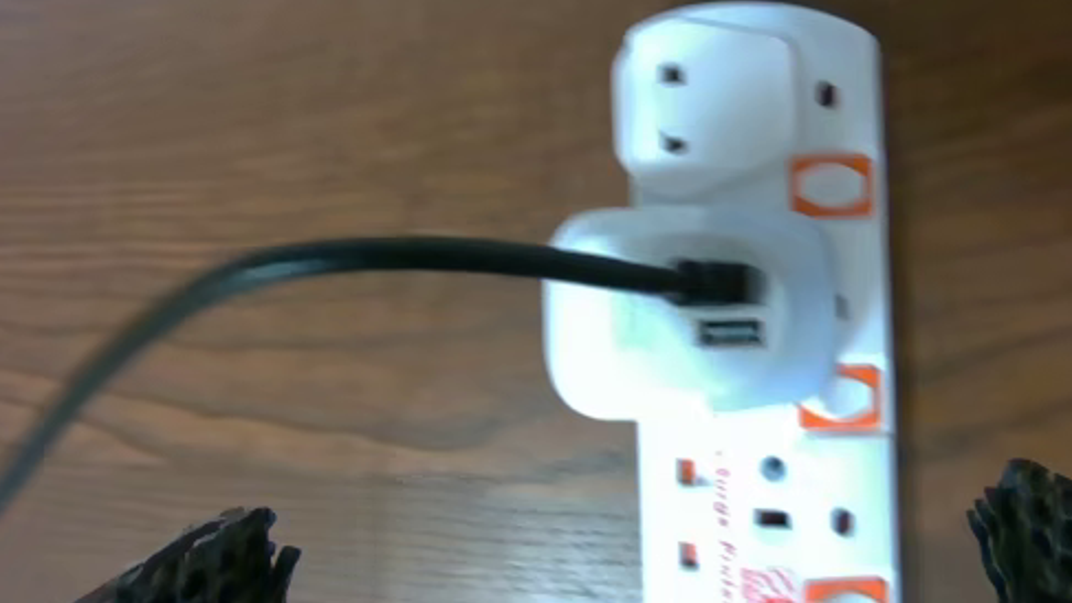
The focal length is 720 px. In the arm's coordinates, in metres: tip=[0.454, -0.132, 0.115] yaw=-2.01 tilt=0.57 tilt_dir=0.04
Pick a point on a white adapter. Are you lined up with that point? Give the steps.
White adapter: at (747, 78)
Where the gripper would land: (706, 445)
Error right in the image ≈ 0.011 m
Error up in the image ≈ 0.096 m
Image right, in the arm's axes = (cos(yaw), sin(yaw)) = (cos(-2.01), sin(-2.01)) = (-0.425, -0.905)
Image up, in the arm's axes = (-sin(yaw), cos(yaw)) = (0.905, -0.425)
Move = error right * image right + error up * image up = 0.011 * (-0.425, -0.905) + 0.096 * (0.905, -0.425) = (0.082, -0.051) m
Target = tip + move = (0.454, -0.132) + (0.082, -0.051) = (0.536, -0.183) m
Length of the move = sqrt(0.082^2 + (-0.051)^2) = 0.097 m
Lined up (within 0.02 m)? 0.097 >= 0.02, so no
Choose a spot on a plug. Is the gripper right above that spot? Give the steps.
Plug: at (643, 353)
Where the gripper would land: (706, 445)
Error right in the image ≈ -0.010 m
Error up in the image ≈ 0.025 m
Image right, in the arm's axes = (cos(yaw), sin(yaw)) = (cos(-2.01), sin(-2.01)) = (-0.425, -0.905)
Image up, in the arm's axes = (-sin(yaw), cos(yaw)) = (0.905, -0.425)
Move = error right * image right + error up * image up = -0.010 * (-0.425, -0.905) + 0.025 * (0.905, -0.425) = (0.027, -0.002) m
Target = tip + move = (0.454, -0.132) + (0.027, -0.002) = (0.481, -0.134) m
Length of the move = sqrt(0.027^2 + (-0.002)^2) = 0.027 m
Lined up (within 0.02 m)? 0.027 >= 0.02, so no
